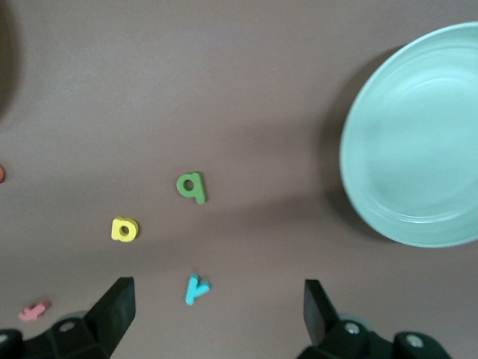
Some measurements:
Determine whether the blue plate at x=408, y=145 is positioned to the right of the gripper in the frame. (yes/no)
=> Yes
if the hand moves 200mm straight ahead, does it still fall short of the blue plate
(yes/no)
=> No
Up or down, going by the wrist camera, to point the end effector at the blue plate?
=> Up, as the camera sees it.
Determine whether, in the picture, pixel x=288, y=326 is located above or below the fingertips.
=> In the picture, pixel x=288, y=326 is below the fingertips.
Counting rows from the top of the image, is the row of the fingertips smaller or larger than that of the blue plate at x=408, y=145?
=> The row number is larger for the fingertips.
